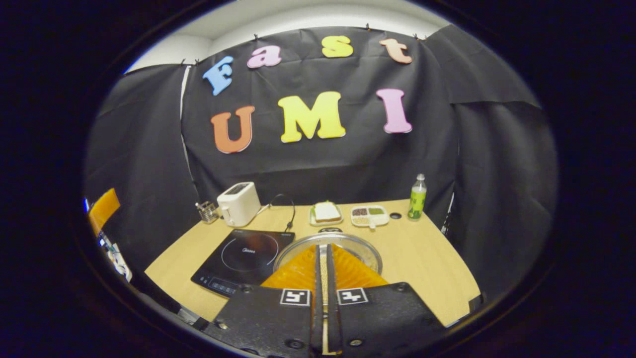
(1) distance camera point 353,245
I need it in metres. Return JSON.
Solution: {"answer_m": 0.401}
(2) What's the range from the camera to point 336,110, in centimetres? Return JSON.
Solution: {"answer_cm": 75.7}
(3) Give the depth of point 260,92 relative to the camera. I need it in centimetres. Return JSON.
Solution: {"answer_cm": 76.0}
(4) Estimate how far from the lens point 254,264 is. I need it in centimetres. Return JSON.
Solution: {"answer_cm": 36.3}
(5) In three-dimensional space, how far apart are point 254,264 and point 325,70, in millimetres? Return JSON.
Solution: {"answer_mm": 1042}
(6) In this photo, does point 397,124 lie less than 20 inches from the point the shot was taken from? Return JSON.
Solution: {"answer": false}
